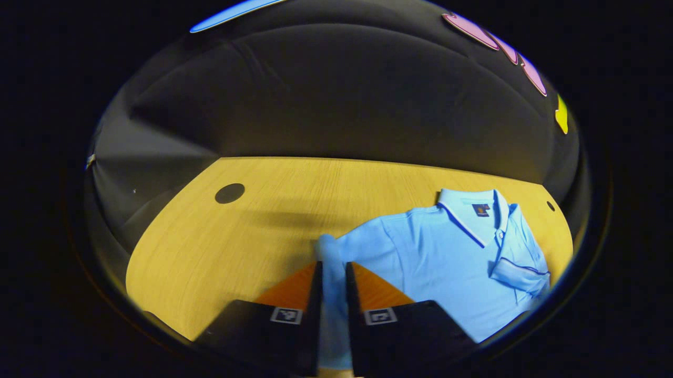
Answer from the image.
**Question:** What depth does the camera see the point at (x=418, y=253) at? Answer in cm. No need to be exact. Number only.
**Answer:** 16

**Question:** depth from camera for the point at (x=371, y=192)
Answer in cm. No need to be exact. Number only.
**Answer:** 24

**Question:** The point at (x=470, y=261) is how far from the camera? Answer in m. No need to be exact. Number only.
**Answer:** 0.14

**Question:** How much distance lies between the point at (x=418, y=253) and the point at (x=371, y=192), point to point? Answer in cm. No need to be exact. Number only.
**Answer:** 12

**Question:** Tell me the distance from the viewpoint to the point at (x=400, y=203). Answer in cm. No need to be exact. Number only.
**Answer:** 23

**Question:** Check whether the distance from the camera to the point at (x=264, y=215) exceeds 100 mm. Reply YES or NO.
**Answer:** YES.

